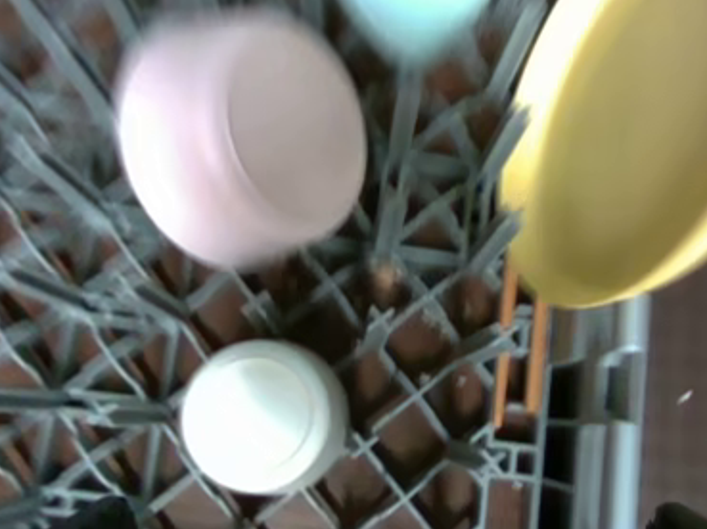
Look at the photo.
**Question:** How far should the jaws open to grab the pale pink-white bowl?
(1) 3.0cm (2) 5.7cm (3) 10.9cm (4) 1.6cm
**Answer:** 3

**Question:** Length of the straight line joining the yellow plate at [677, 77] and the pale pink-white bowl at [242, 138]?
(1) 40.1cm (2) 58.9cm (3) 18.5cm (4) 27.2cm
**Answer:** 3

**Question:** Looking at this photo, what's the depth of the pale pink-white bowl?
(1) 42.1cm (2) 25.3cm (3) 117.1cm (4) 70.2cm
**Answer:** 2

